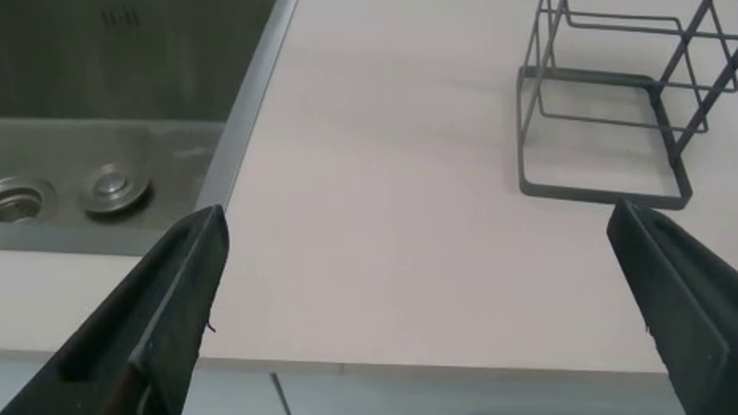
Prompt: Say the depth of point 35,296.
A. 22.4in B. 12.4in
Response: B

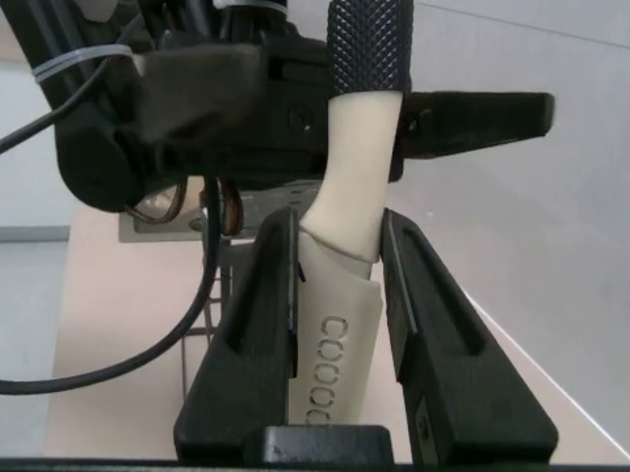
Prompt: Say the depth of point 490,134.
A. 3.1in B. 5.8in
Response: B

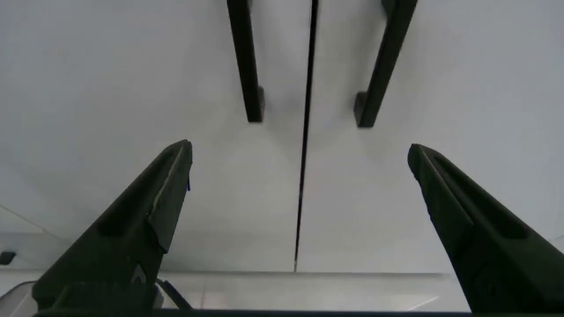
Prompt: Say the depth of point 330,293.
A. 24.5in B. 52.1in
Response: A

